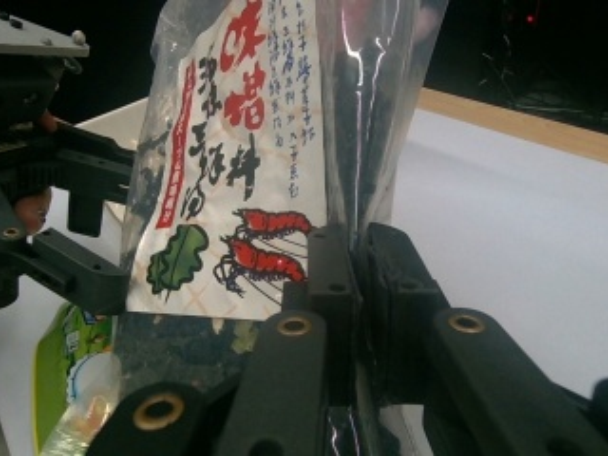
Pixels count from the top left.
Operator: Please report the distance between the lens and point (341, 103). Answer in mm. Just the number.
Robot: 104
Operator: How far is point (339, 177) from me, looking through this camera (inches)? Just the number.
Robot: 3.9
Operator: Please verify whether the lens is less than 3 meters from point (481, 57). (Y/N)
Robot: Y
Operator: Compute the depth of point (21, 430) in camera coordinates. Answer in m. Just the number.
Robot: 0.263
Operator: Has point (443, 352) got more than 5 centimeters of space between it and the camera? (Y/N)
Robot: Y
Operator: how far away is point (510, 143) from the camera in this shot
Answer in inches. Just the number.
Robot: 16.9
